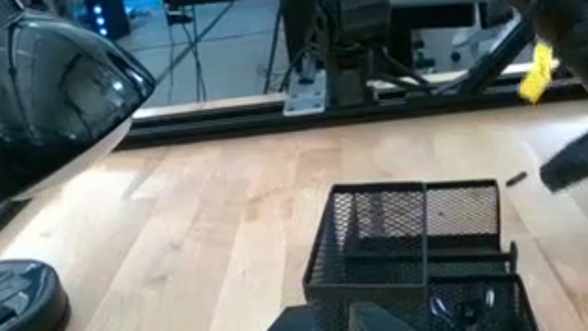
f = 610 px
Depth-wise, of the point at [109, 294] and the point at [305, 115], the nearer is the point at [109, 294].
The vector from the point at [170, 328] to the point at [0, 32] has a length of 8 inches.
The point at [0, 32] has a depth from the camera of 13 inches.
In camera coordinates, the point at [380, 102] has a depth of 29 inches.
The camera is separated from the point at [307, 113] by 29 inches.
